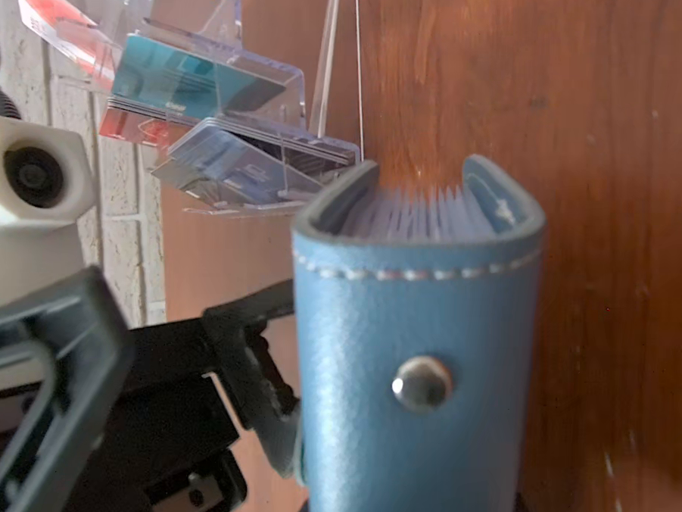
Q1. Is it the case that the spot at pixel [283, 163] is closer to the camera than the spot at pixel [566, 215]?
A1. No.

Q2. What distance separates the spot at pixel [11, 39] from the camera?
A2. ~643 millimetres.

Q3. Is the spot at pixel [546, 198] or the spot at pixel [661, 343] the nearer one?
A3. The spot at pixel [661, 343].

Q4. If you measured from the camera, would the spot at pixel [632, 338] or the spot at pixel [168, 224] be closer?
A4. The spot at pixel [632, 338].

